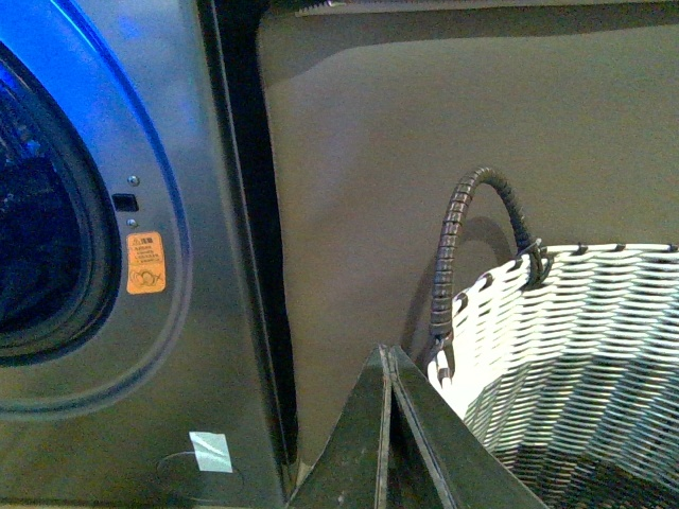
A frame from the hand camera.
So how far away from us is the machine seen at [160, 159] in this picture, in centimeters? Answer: It's roughly 30.7 cm from the lens.
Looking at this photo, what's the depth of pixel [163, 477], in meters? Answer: 0.512 m, roughly.
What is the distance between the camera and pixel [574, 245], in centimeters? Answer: Maybe 32.7 cm.
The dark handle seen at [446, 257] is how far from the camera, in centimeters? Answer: About 22.6 cm from the camera.
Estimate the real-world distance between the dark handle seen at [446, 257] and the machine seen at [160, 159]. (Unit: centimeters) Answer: About 21.7 cm apart.
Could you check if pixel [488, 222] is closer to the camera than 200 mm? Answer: No
